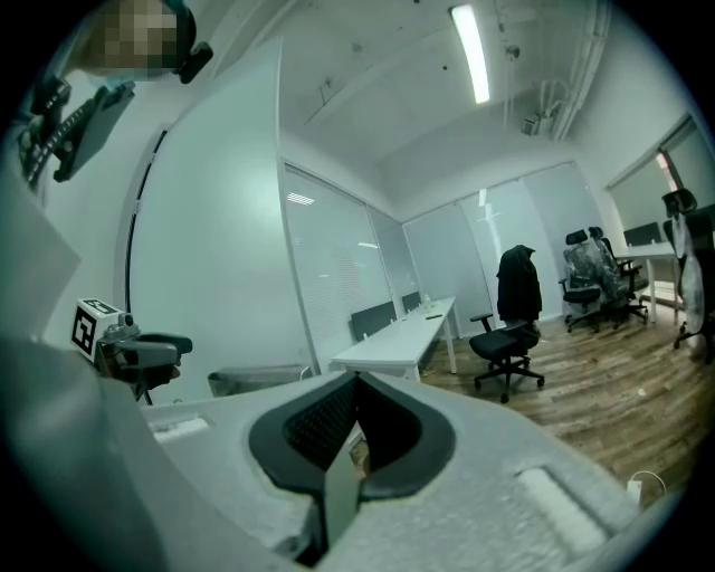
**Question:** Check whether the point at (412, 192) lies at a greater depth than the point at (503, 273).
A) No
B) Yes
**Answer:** B) Yes

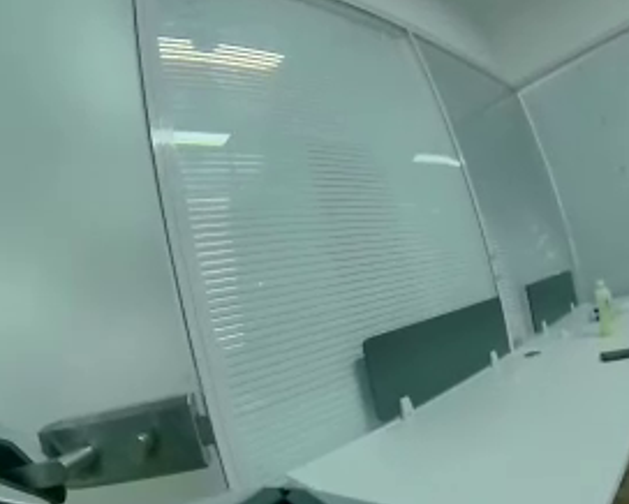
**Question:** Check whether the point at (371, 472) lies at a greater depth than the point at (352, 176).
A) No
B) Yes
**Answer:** A) No

